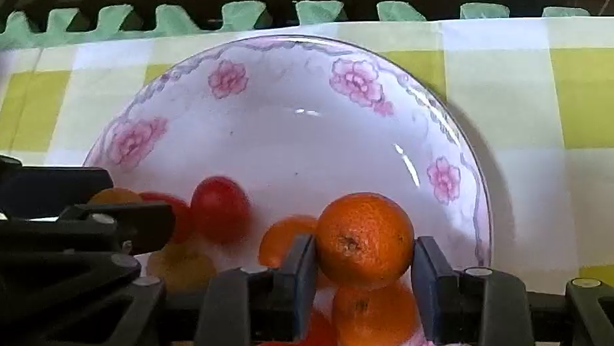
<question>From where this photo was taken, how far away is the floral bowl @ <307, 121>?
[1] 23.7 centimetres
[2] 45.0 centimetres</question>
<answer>1</answer>
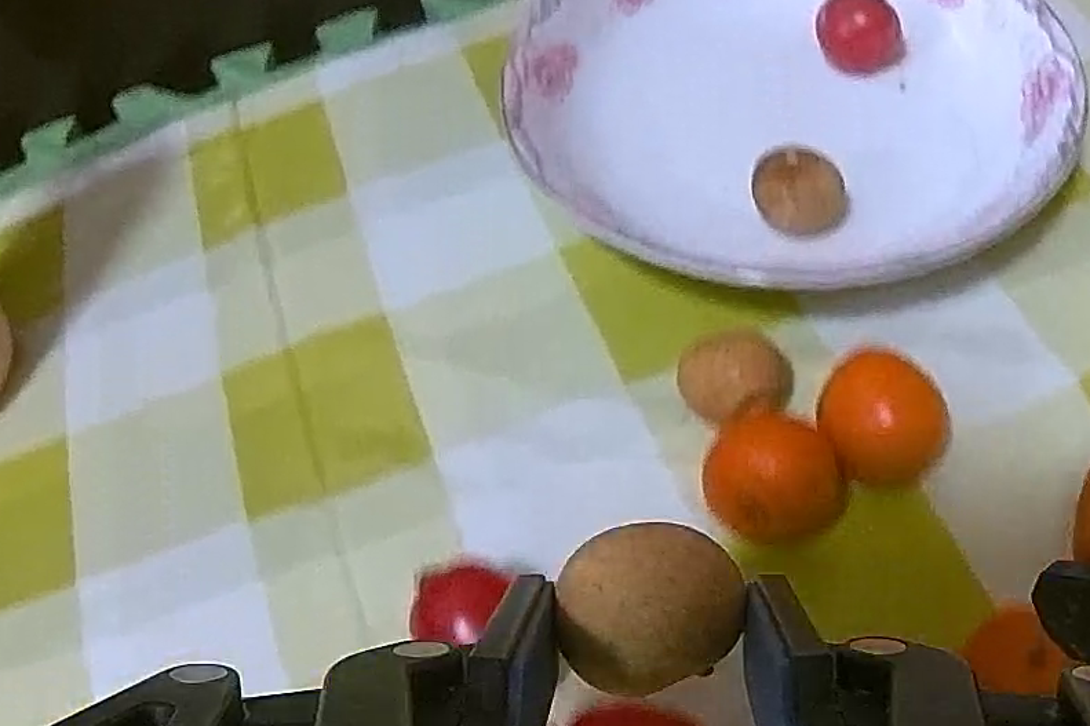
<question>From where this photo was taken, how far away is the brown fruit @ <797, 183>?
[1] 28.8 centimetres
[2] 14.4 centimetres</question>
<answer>1</answer>
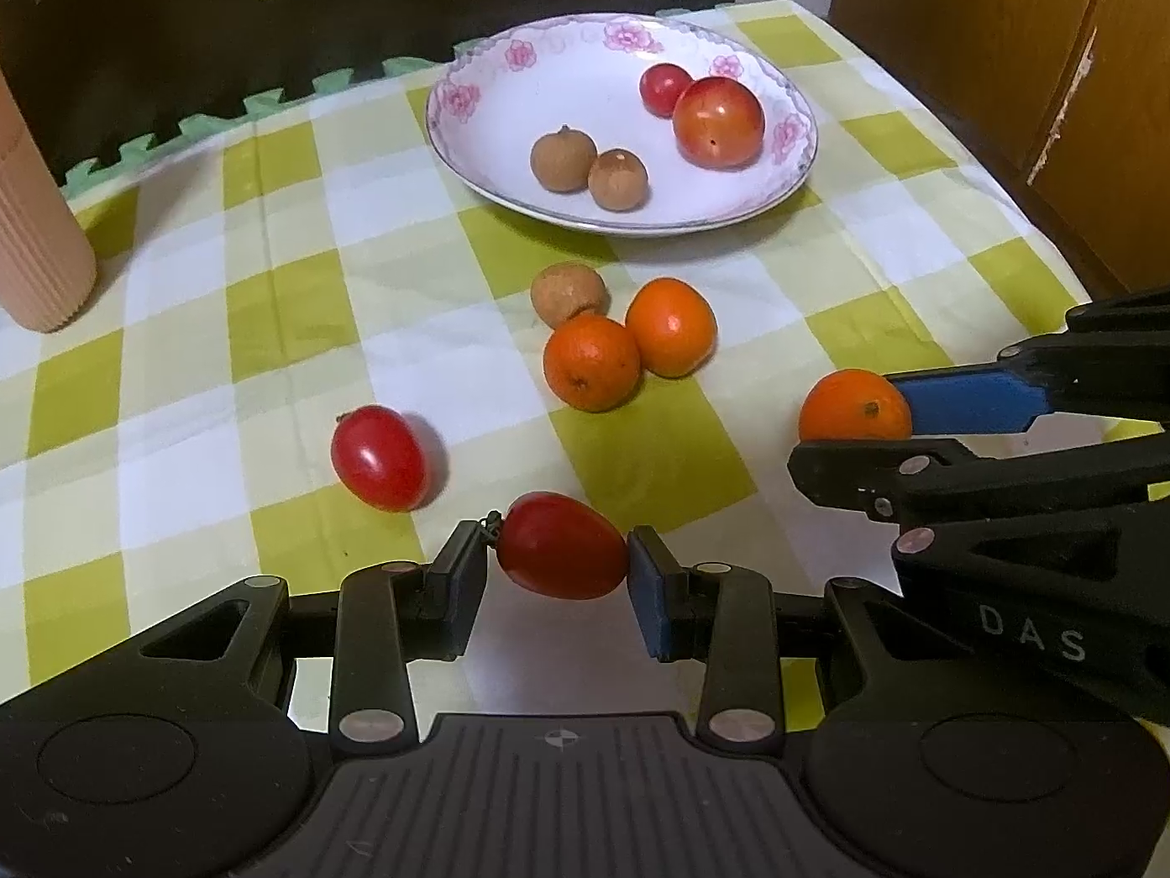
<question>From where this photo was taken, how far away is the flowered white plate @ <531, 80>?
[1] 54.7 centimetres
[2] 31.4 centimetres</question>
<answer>2</answer>
